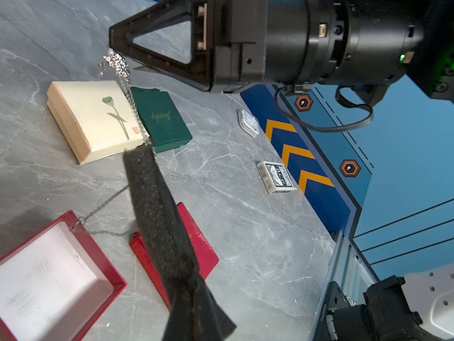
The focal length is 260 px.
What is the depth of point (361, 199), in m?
0.675
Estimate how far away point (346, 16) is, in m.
0.166
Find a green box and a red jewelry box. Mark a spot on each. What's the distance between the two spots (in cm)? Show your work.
Green box: pixel (160, 118), depth ≈ 38.1 cm
Red jewelry box: pixel (45, 292), depth ≈ 22.0 cm
Offset in the image plane ≈ 17.1 cm
Depth offset = 38.1 - 22.0 = 16.1 cm
Distance = √(offset in the image plane² + depth offset²) = √(17.1² + 16.1²) = 23.5 cm
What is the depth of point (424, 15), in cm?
16.3
